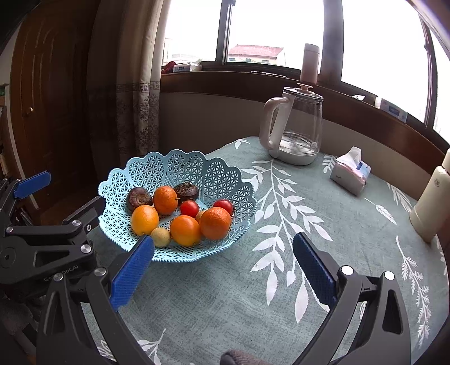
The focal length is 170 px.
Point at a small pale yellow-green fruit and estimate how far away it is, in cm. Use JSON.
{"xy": [161, 237], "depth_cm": 18.6}
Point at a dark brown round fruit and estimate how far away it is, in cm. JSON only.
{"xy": [138, 196], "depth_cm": 22.7}
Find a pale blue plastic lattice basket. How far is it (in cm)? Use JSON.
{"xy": [218, 180], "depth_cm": 29.1}
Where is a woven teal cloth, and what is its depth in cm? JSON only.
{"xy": [247, 297], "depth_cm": 16.3}
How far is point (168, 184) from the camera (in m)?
0.29
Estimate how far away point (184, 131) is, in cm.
87.4
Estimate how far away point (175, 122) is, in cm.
88.3
